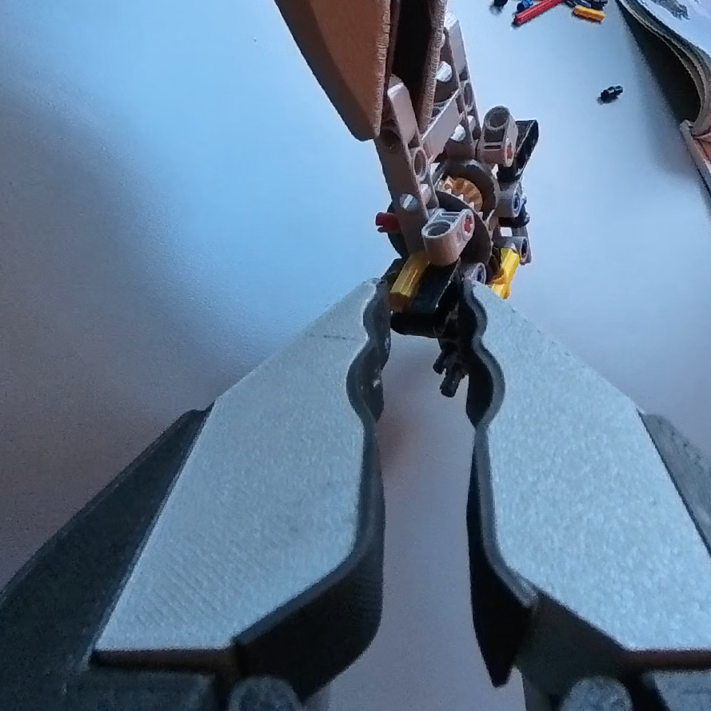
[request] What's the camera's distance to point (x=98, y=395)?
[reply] approximately 169 millimetres
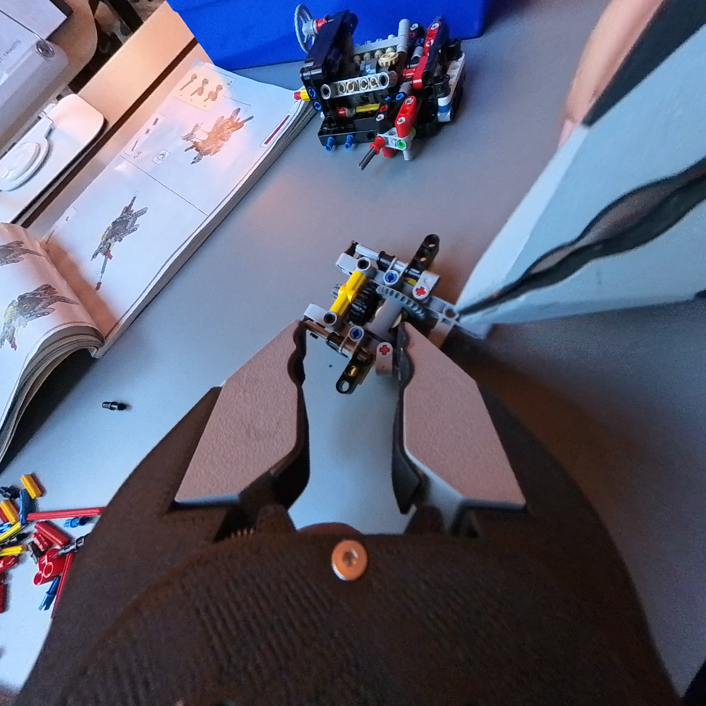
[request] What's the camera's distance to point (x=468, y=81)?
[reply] approximately 205 millimetres
